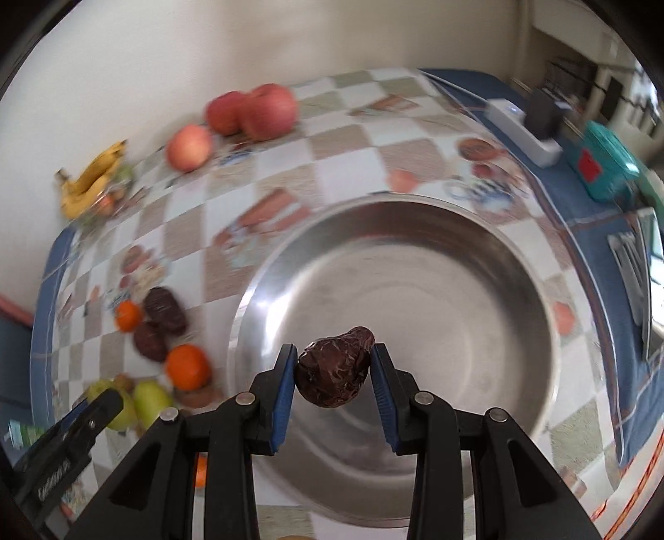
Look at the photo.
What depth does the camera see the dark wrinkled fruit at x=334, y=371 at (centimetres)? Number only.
11.0

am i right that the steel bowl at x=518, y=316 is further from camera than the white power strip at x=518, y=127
No

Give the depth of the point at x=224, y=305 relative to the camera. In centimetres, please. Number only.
21.5

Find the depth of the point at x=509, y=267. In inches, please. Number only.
6.1

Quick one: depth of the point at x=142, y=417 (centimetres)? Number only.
15.5

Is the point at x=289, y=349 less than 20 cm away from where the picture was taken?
Yes

